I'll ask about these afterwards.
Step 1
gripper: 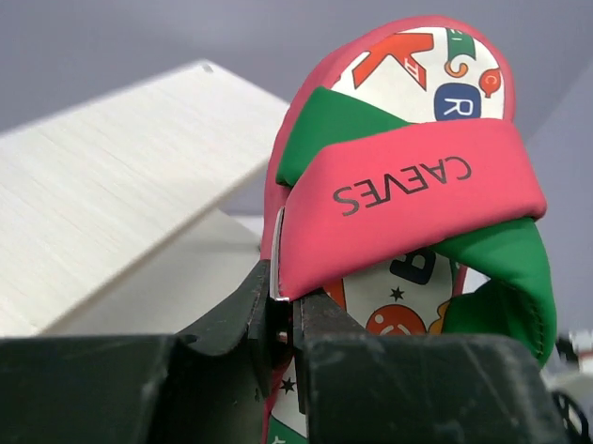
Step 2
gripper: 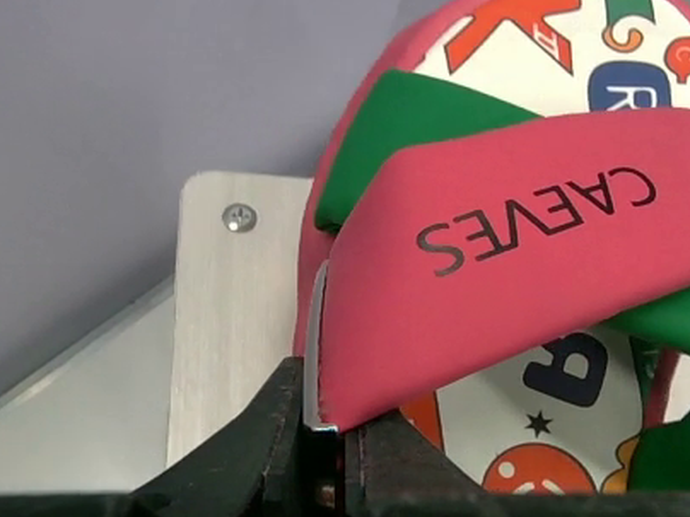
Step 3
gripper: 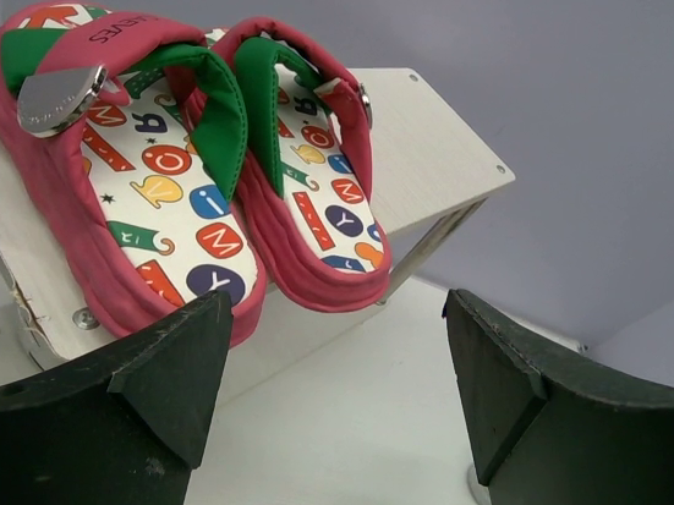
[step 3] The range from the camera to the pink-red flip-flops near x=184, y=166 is 25.8 centimetres.
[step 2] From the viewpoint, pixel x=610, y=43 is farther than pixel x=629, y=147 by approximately 4.1 centimetres.
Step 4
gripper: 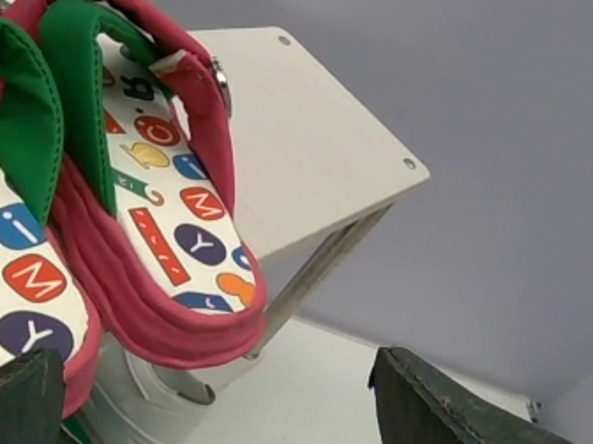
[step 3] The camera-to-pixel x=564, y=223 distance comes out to 77.8 centimetres.
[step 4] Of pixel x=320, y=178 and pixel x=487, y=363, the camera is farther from pixel x=487, y=363.
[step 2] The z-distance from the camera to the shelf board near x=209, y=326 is 20.6 centimetres.
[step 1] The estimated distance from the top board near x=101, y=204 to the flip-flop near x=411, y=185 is 28.7 centimetres.
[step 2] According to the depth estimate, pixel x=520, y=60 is 16.1 centimetres from the camera.
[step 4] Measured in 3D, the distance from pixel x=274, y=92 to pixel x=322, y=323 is 46.6 centimetres.
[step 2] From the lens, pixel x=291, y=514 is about 8.1 centimetres away.
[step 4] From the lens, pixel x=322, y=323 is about 93.6 centimetres away.
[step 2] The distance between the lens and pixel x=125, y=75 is 41.1 centimetres.
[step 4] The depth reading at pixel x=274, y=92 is 53.8 centimetres.
